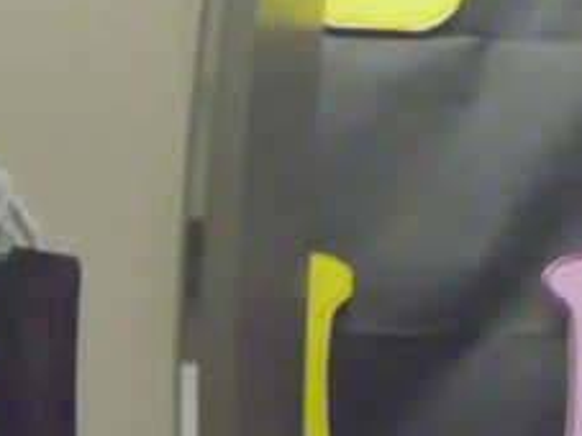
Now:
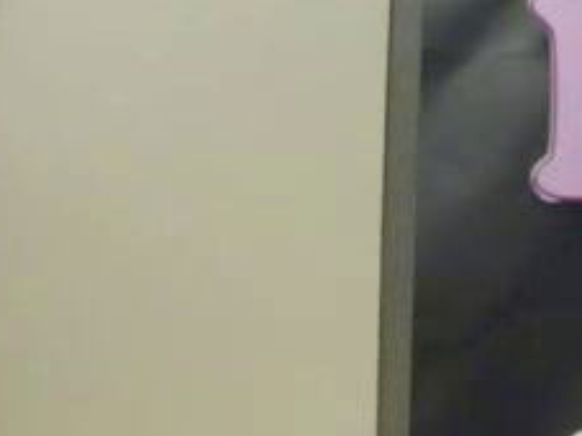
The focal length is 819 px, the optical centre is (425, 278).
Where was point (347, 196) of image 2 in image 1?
out of view
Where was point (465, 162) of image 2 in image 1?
out of view
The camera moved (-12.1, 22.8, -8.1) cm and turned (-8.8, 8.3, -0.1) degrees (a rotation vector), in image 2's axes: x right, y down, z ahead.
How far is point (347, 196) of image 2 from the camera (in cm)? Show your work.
Same point in image 1: out of view, so can't triangulate
Depth ~ 38.0 cm
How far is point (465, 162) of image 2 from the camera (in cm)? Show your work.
Same point in image 1: out of view, so can't triangulate
Depth ~ 91.4 cm
